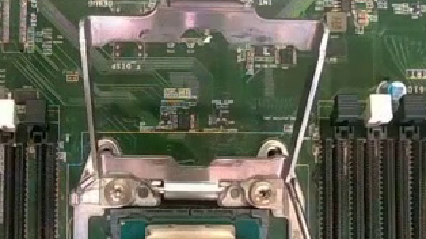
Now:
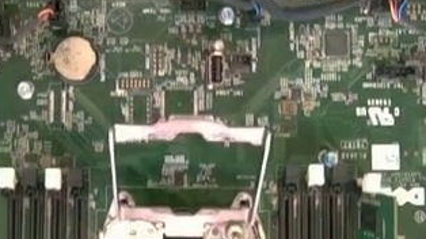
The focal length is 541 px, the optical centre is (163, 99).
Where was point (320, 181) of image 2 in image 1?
[386, 116]
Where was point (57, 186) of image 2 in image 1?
[10, 124]
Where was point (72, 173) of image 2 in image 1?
[32, 105]
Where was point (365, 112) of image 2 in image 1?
out of view
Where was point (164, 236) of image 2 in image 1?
[164, 199]
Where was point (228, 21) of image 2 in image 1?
out of view
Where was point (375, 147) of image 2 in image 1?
out of view
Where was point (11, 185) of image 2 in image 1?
out of view
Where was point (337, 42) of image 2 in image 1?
out of view
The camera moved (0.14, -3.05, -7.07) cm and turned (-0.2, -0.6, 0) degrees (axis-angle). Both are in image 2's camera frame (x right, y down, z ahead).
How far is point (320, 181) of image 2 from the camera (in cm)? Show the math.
Same point in image 1: (386, 116)
Lens distortion: small
Corrected for the turn = (386, 116) rotated by (0.2, 0.6, 0) degrees = (393, 114)
Shift in x = 393 - 320 = 73 px
Pixels from centre = 393 - 163 = 230 px
Depth = (focal length · move right - pixels from centre · move ahead) / shift = (541 · 0.14 - 230 · (-7.07)) / 73 = (75.74 - (-1626.1)) / 73 = 1701.84 / 73 = 23.3 cm
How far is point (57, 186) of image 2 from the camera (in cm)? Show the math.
Same point in image 1: (10, 124)
Lens distortion: small
Corrected for the turn = (10, 124) rotated by (0.2, 0.6, 0) degrees = (16, 122)
Shift in y = 122 - 186 = -64 px
Pixels from centre = 122 - 99 = 23 px
Depth = (focal length · move down - pixels from centre · move ahead) / shift = (541 · (-3.05) - 23 · (-7.07)) / (-64) = (-1650.05 - (-162.61)) / (-64) = -1487.44 / (-64) = 23.2 cm
